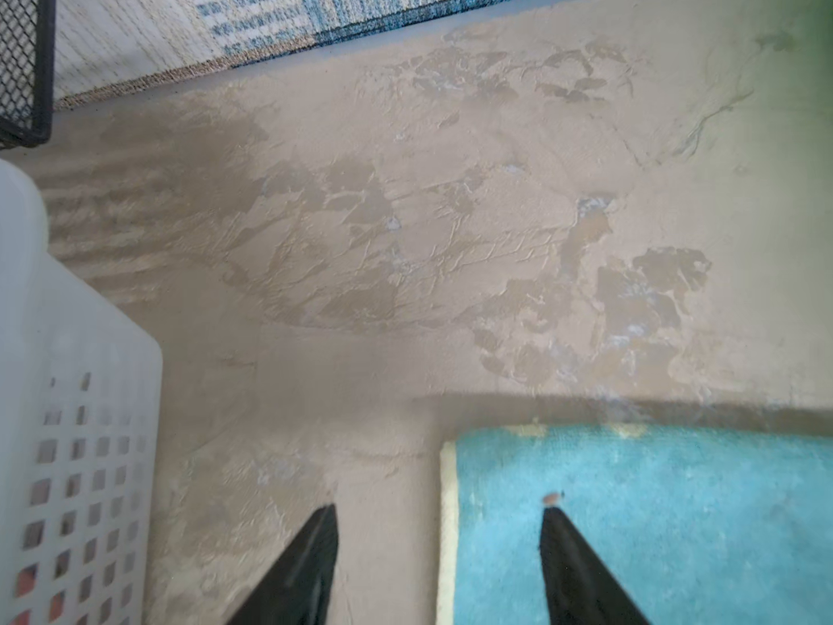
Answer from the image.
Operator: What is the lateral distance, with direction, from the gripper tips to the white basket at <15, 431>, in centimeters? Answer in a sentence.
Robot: The side-to-side move that centers the gripper on the white basket at <15, 431> is 10.2 cm left.
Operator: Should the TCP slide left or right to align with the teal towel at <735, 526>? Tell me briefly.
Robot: The teal towel at <735, 526> lies to the gripper's right.
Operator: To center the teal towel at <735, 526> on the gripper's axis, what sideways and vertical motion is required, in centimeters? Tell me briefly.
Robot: It's 12.6 cm right and 7.4 cm down.
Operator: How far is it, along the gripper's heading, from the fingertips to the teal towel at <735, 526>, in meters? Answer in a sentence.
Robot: Moving straight along its axis, the tool tip reaches the level of the teal towel at <735, 526> after 0.036 m.
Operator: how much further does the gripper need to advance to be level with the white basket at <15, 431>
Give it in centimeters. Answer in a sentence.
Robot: In the pointing direction, the distance still to close between the jaws and the white basket at <15, 431> is 0.6 cm.
